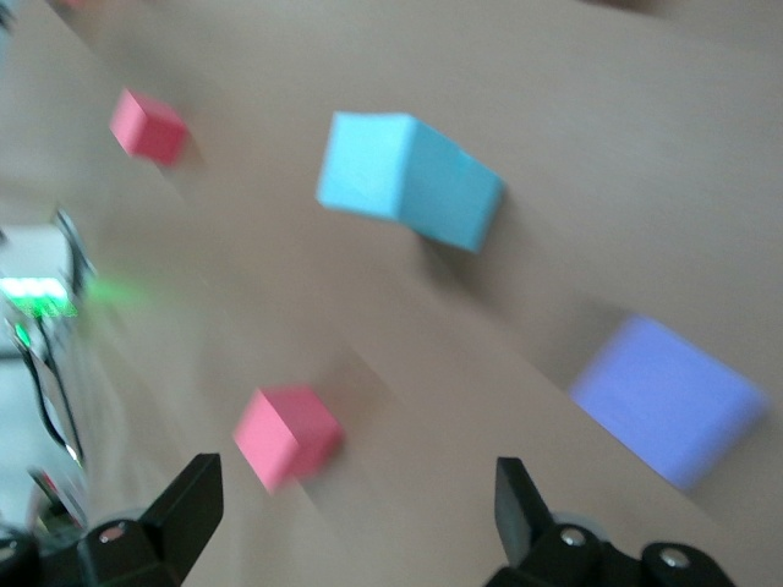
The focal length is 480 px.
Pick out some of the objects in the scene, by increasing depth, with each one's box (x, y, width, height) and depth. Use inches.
1. blue-purple block: [570, 316, 198, 173]; 9.3 in
2. light blue block: [317, 113, 186, 139]; 10.6 in
3. pink cube: [234, 385, 110, 108]; 15.0 in
4. pink cube: [110, 88, 78, 78]; 22.7 in

